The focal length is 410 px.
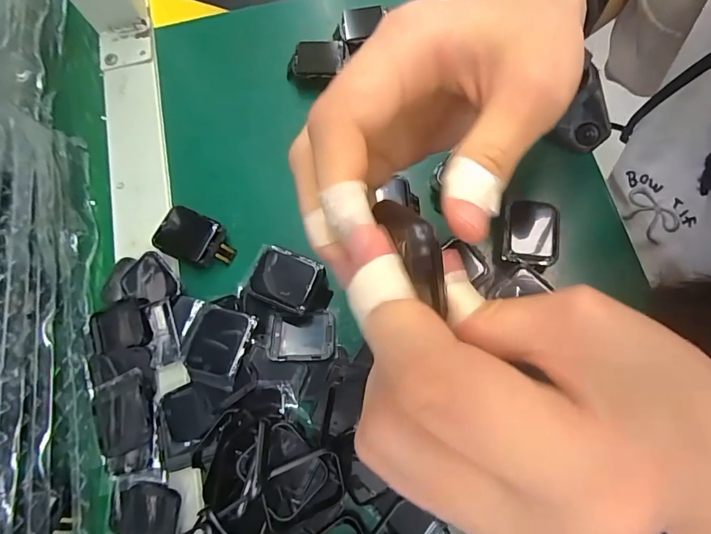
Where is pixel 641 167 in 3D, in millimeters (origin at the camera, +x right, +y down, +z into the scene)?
(191, -67, 257)

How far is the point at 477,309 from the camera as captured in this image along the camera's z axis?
0.123m

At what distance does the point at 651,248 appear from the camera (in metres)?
0.274

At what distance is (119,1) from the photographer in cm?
33.6

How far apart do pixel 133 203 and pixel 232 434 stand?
0.176 metres

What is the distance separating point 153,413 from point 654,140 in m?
0.349

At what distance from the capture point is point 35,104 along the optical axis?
1.099 ft

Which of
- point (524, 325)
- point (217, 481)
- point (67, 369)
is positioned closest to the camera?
point (524, 325)

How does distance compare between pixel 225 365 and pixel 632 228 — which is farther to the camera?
pixel 632 228

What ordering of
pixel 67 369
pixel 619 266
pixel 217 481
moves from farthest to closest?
pixel 67 369 → pixel 619 266 → pixel 217 481

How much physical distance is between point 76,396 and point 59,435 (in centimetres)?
2.3

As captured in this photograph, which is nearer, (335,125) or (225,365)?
(335,125)

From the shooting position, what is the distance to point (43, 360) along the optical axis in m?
0.275

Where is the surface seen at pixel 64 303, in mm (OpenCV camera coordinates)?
(-188, 24, 295)

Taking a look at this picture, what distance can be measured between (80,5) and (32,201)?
0.524ft

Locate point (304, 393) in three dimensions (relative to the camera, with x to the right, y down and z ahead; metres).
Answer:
(-0.029, 0.077, 0.256)

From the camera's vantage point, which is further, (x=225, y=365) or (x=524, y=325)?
(x=225, y=365)

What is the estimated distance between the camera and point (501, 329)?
0.386 feet

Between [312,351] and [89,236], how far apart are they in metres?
0.179

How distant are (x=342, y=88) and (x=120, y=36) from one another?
32.2 cm

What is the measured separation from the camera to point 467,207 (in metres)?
0.121

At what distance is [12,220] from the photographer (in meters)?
0.273

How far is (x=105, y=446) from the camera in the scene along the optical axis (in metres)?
0.260
